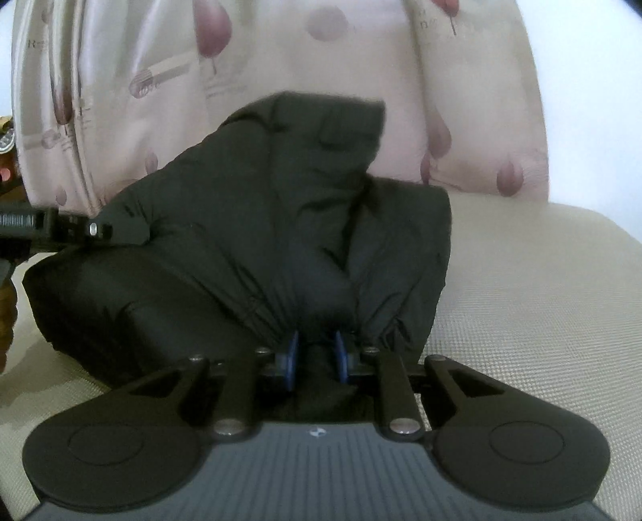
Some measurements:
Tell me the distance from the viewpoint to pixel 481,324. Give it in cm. About 21.4 centimeters.
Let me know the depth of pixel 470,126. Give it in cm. About 39.9 centimeters.
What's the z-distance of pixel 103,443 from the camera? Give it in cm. About 4.1 centimeters.
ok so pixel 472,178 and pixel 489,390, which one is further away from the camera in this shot Pixel 472,178.
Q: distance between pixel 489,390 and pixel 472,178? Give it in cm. About 49.3 centimeters.
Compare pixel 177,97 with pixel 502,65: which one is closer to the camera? Pixel 502,65.
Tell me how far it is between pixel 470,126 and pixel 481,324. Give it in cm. About 35.2 centimeters.
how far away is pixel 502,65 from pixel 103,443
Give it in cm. About 58.2 centimeters.
